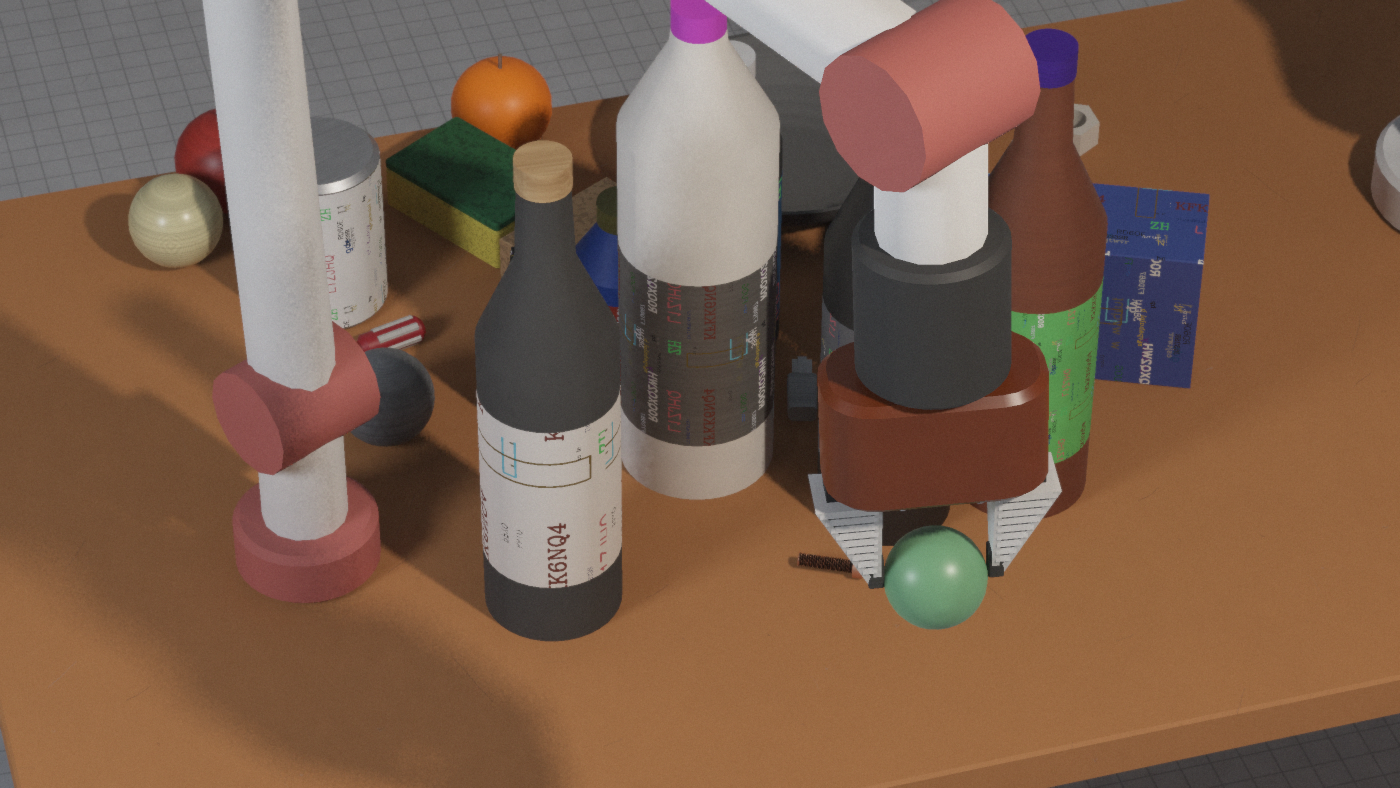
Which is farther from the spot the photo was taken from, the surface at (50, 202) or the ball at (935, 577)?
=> The surface at (50, 202)
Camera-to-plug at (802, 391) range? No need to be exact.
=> About 241 cm
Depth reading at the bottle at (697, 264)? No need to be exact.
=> About 224 cm
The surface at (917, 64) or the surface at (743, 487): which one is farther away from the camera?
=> The surface at (743, 487)
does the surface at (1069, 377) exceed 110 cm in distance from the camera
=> Yes
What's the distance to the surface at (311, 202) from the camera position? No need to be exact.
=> About 215 cm
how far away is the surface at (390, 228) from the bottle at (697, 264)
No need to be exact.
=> About 35 cm
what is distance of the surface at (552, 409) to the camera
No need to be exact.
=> About 216 cm
